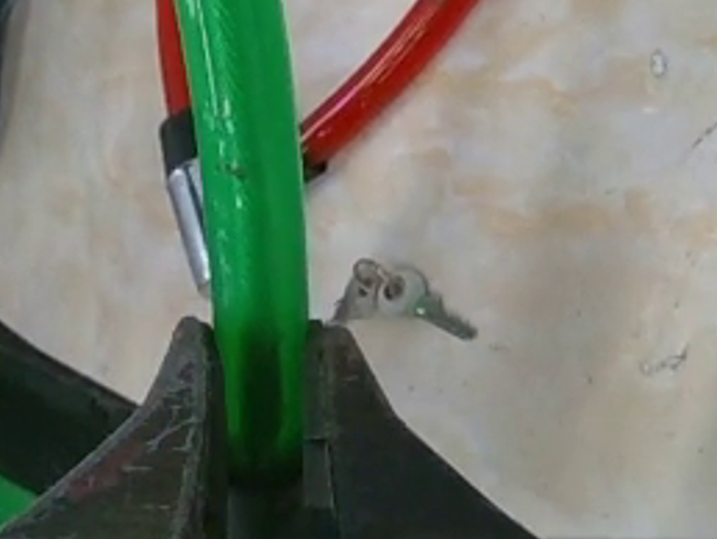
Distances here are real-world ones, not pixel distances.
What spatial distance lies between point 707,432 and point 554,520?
45mm

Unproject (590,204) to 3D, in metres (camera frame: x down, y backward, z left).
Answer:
(-0.016, -0.263, -0.055)

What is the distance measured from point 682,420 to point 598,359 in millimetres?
25

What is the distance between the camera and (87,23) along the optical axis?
0.42 m

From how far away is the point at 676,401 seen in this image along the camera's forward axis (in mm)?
246

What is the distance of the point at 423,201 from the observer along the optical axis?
0.982 ft

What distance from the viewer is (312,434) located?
104 mm

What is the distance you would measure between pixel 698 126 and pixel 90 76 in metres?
0.26

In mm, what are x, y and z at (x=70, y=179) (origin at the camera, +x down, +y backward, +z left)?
(-36, -424, 114)

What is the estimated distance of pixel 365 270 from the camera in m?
0.31

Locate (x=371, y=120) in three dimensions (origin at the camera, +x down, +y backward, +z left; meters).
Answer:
(-0.043, -0.312, -0.003)

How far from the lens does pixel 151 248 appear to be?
1.261 ft

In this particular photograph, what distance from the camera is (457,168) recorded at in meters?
0.29

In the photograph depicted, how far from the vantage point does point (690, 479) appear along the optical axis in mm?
243

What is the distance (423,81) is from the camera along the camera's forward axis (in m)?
0.30
